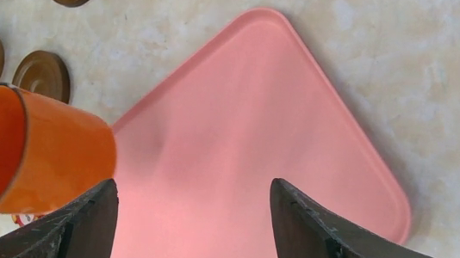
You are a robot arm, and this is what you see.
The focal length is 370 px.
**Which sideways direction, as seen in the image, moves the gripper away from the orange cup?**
Right.

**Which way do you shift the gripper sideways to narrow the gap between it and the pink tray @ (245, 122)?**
Right.

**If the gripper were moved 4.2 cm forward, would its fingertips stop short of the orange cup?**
Yes.

